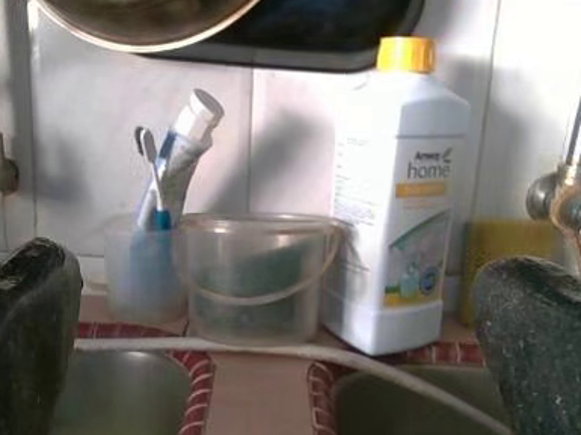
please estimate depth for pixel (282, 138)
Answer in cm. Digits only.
51.3
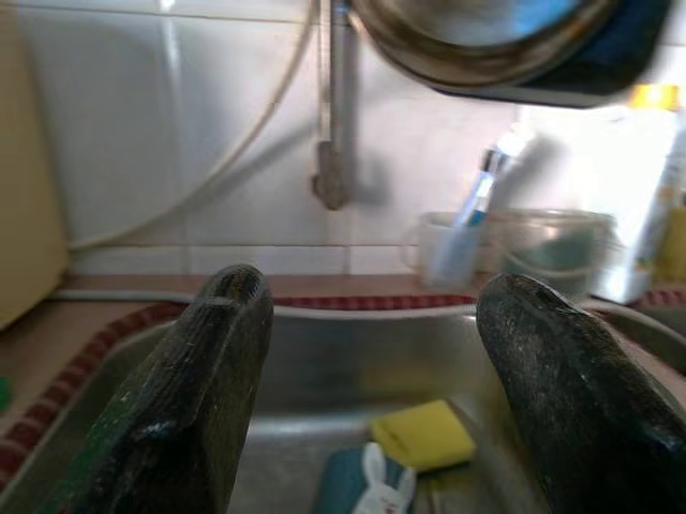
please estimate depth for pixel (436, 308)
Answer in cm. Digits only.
44.8
